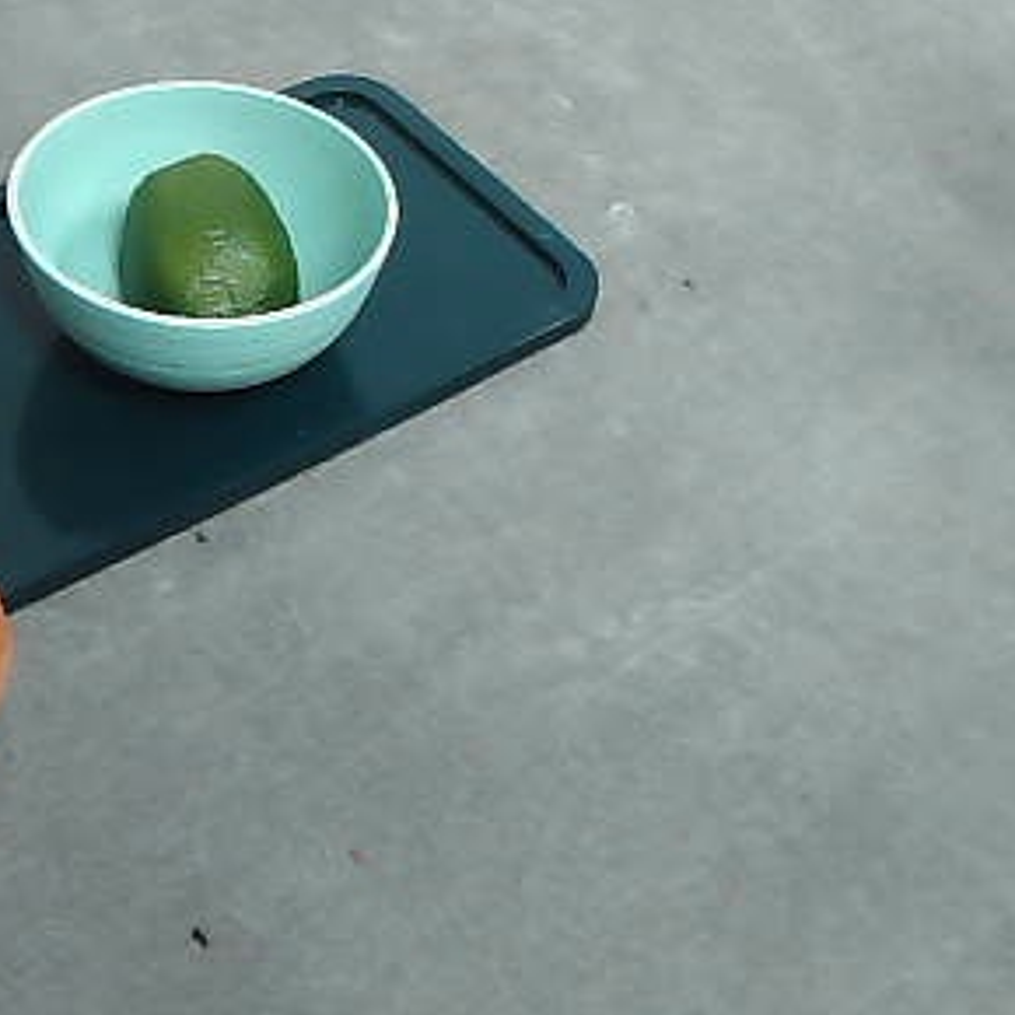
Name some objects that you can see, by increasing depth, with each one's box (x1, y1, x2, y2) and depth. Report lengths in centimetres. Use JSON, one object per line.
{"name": "green avocado", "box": [119, 154, 301, 318], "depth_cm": 50.8}
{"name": "mint green bowl", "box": [7, 80, 399, 392], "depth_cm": 52.4}

